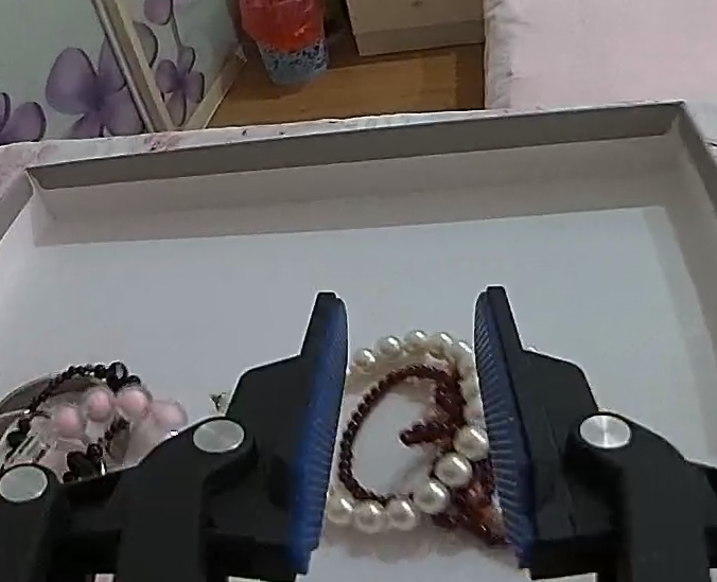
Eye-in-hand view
| depth at the point at (459, 353) | 20 cm. |
| distance between the point at (459, 353) and the point at (331, 77) | 185 cm. |
| spatial distance the point at (619, 261) to the point at (290, 264) | 13 cm. |
| the point at (619, 261) vs the point at (46, 25) nearer | The point at (619, 261). |
| the point at (290, 264) distance to camera | 27 cm. |
| farther item, the point at (414, 391) vs the point at (438, 244) | The point at (438, 244). |
| depth to the point at (331, 77) | 193 cm. |
